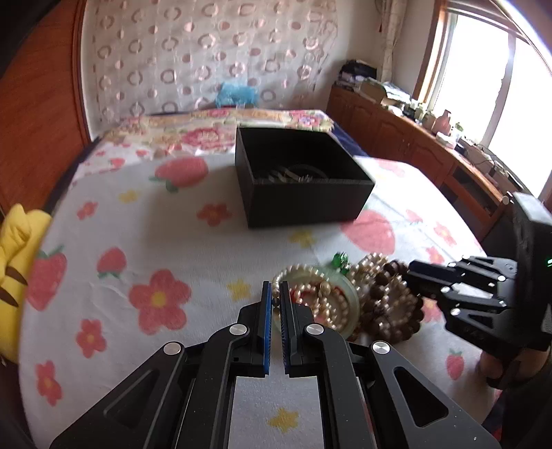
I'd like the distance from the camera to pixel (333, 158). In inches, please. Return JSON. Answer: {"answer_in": 10.1}
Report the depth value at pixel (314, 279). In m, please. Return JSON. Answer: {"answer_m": 0.167}
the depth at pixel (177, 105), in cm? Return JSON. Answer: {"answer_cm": 153.7}
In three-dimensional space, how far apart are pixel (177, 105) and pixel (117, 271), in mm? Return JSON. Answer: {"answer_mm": 1994}
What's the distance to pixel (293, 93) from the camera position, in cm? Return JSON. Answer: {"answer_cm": 173.9}
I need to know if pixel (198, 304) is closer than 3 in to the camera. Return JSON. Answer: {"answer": false}
